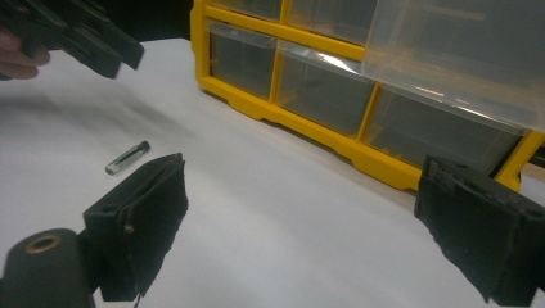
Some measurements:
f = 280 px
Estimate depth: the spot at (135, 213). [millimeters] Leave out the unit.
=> 67
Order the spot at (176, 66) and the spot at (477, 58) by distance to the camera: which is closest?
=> spot at (477, 58)
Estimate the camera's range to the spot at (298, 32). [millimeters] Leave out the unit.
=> 293
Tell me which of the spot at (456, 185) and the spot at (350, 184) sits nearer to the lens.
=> spot at (456, 185)
